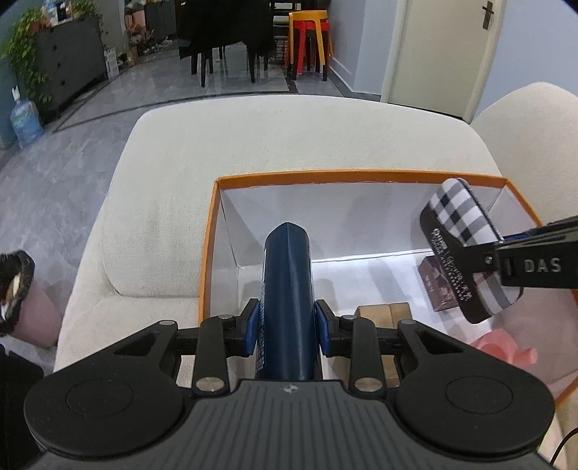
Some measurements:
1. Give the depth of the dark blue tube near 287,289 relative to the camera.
134 mm.
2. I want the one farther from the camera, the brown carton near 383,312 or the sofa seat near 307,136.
It would be the sofa seat.
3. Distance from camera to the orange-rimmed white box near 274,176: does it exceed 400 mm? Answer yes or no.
no
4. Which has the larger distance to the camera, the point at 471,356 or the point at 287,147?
The point at 287,147 is further.
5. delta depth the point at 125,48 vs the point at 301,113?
The gap is 2183 mm.
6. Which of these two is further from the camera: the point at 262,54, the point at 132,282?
Probably the point at 262,54.
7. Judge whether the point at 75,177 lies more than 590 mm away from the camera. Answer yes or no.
yes
